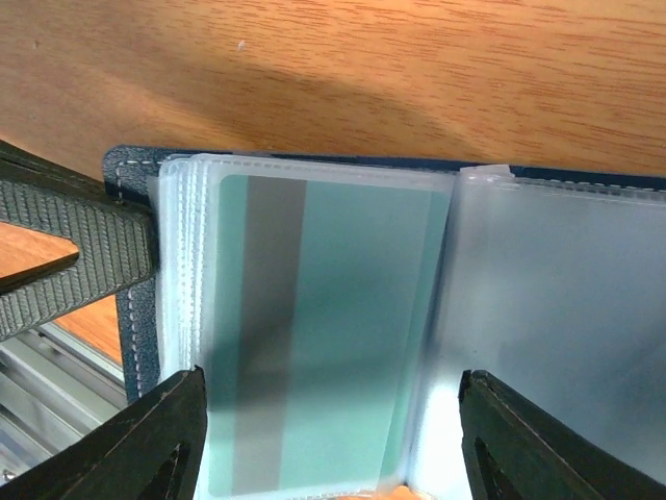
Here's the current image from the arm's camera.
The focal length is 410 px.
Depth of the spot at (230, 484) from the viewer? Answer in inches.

4.0 in

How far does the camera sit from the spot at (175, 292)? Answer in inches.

3.6 in

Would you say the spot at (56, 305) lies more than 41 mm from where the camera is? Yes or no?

Yes

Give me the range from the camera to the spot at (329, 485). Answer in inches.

4.3 in

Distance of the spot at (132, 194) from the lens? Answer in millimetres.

92 mm

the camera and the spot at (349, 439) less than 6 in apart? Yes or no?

Yes

